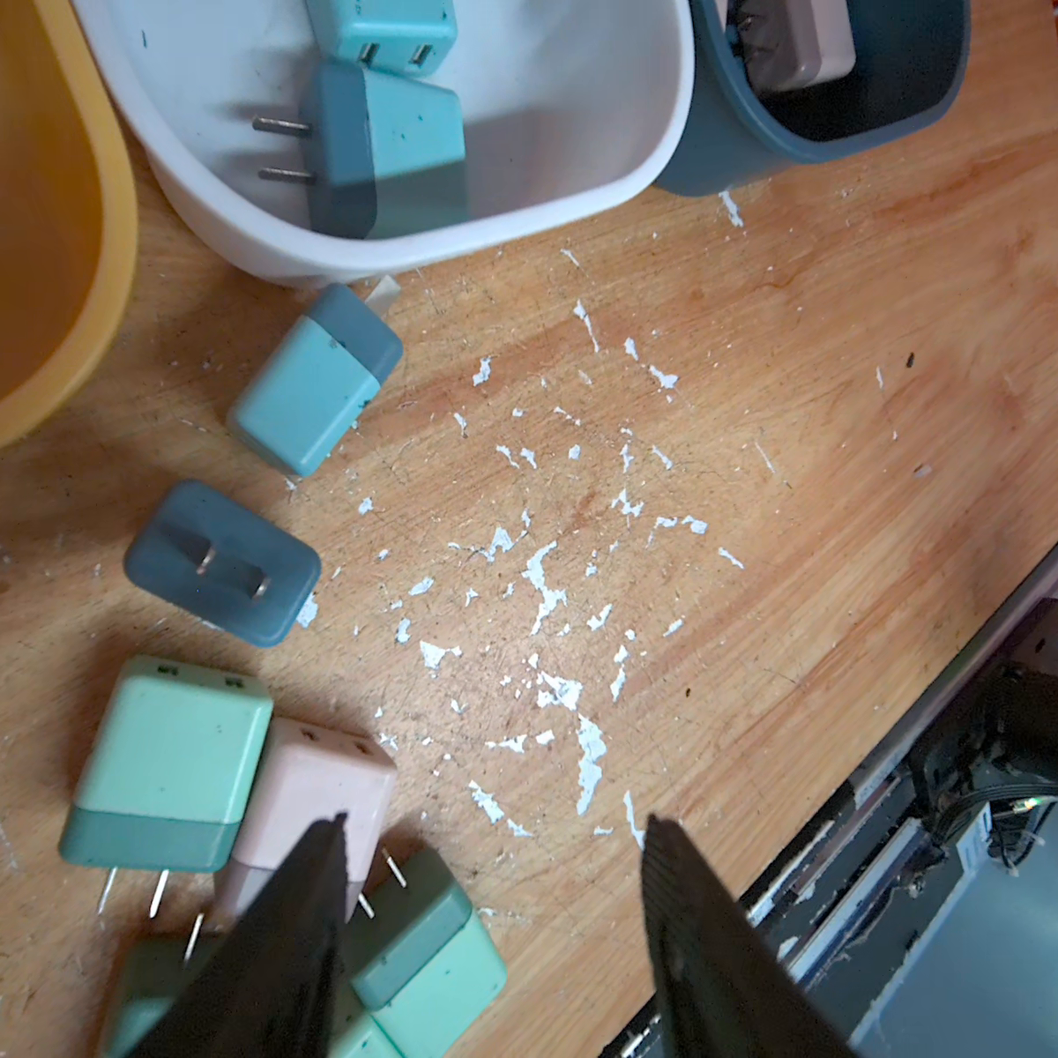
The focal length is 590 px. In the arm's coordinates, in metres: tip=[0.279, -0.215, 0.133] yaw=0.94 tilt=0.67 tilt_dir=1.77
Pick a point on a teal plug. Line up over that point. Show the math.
Teal plug: at (375, 46)
Where the gripper would land: (324, 674)
Error right in the image ≈ 0.010 m
Error up in the image ≈ 0.184 m
Image right, in the arm's axes = (cos(yaw), sin(yaw)) = (cos(0.94), sin(0.94)) = (0.590, 0.808)
Image up, in the arm's axes = (-sin(yaw), cos(yaw)) = (-0.808, 0.590)
Move = error right × image right + error up × image up = 0.010 × (0.590, 0.808) + 0.184 × (-0.808, 0.590) = (-0.143, 0.117) m
Target = tip + move = (0.279, -0.215) + (-0.143, 0.117) = (0.136, -0.098) m
Length of the move = √((-0.143)² + 0.117²) = 0.185 m
Lined up before the move (within 0.02 m)? 0.185 ≥ 0.02, so no
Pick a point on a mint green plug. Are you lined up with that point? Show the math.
Mint green plug: at (169, 773)
Where the gripper would land: (324, 674)
Error right in the image ≈ -0.046 m
Error up in the image ≈ -0.013 m
Image right, in the arm's axes = (cos(yaw), sin(yaw)) = (cos(0.94), sin(0.94)) = (0.590, 0.808)
Image up, in the arm's axes = (-sin(yaw), cos(yaw)) = (-0.808, 0.590)
Move = error right × image right + error up × image up = -0.046 × (0.590, 0.808) + (-0.013) × (-0.808, 0.590) = (-0.017, -0.045) m
Target = tip + move = (0.279, -0.215) + (-0.017, -0.045) = (0.262, -0.260) m
Length of the move = √((-0.017)² + (-0.045)²) = 0.048 m
Lined up (within 0.02 m)? 0.048 ≥ 0.02, so no
